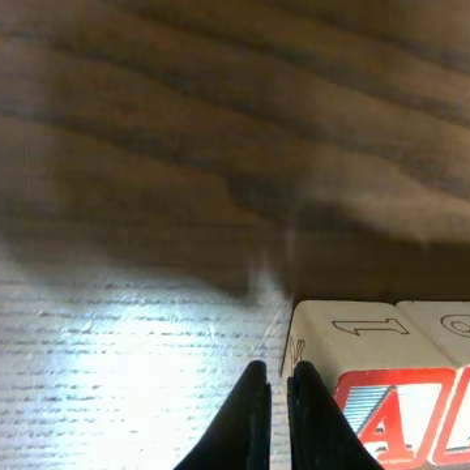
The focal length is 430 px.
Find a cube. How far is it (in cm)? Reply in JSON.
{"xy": [385, 371], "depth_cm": 8.9}
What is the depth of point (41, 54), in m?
0.081
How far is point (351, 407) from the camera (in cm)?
9.0
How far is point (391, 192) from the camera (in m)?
0.110
